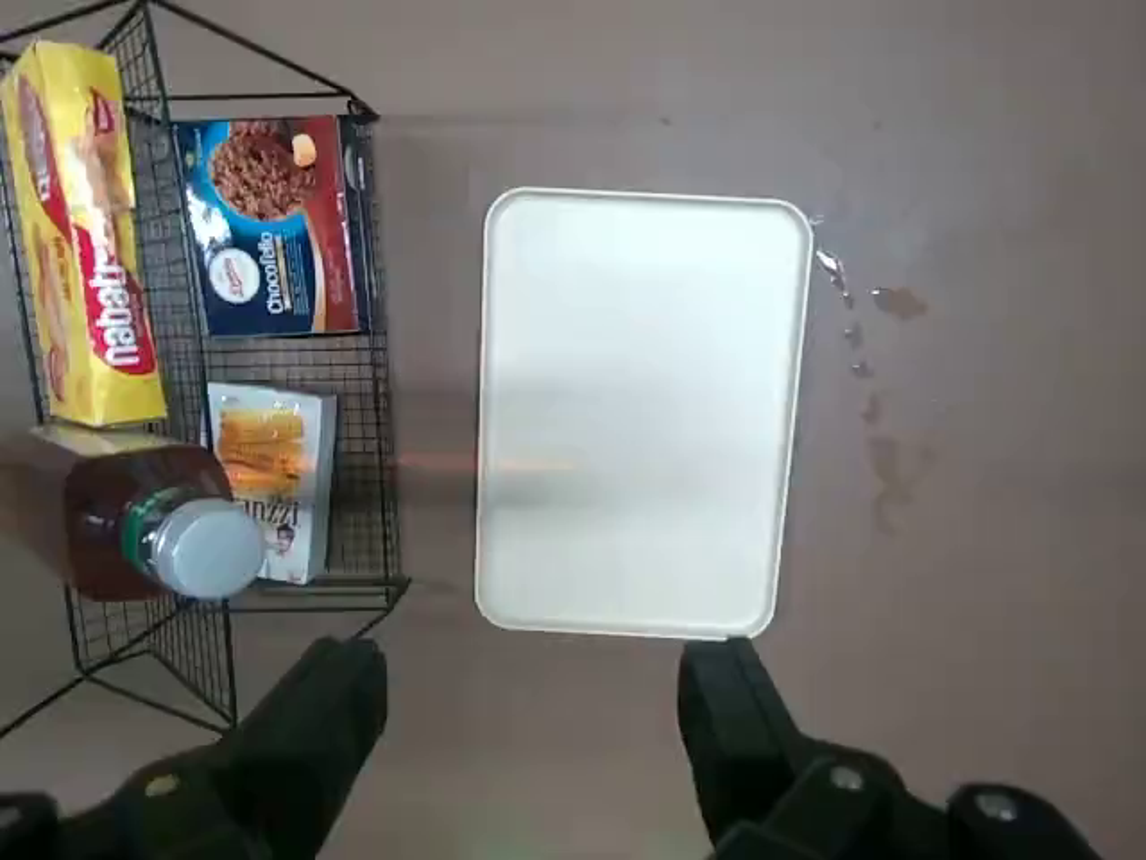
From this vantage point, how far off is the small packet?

559 mm

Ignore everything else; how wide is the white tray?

271 mm

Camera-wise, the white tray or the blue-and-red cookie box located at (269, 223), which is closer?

the blue-and-red cookie box

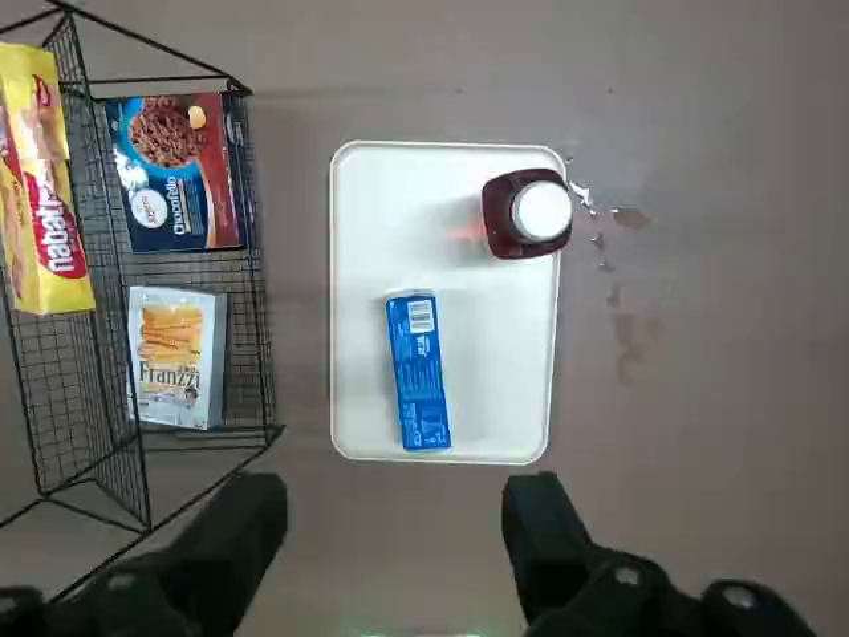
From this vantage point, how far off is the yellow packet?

379 mm

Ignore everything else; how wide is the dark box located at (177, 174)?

119 mm

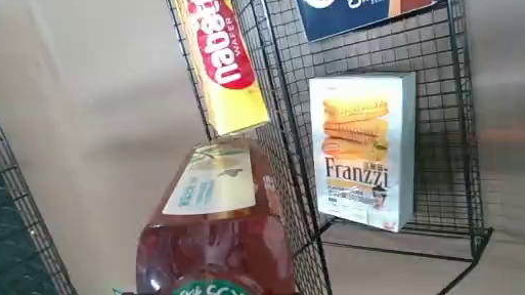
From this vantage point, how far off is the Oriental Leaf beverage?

150 mm

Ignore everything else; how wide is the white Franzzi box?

102 mm

